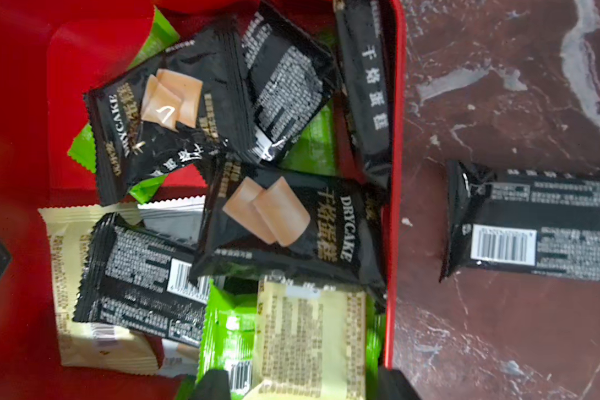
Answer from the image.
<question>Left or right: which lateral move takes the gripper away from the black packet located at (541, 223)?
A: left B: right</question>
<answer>A: left</answer>
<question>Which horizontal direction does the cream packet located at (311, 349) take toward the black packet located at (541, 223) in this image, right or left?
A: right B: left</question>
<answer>A: right</answer>
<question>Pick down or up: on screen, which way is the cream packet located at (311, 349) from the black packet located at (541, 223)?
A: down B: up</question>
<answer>A: down</answer>
